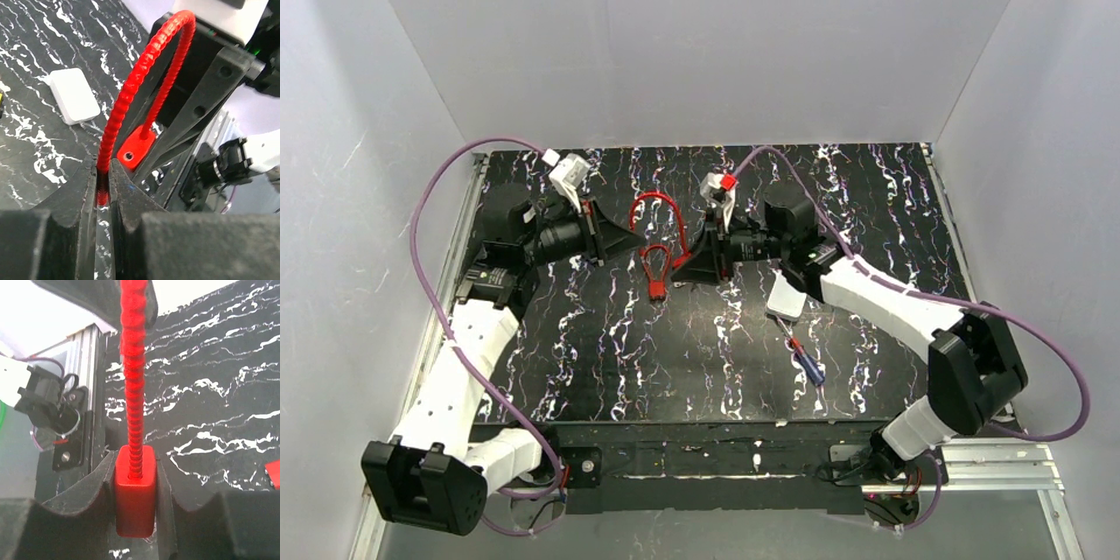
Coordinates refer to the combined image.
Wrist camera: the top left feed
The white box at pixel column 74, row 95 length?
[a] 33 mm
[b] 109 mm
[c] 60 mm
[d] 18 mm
b
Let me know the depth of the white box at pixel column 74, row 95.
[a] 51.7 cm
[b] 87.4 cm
a
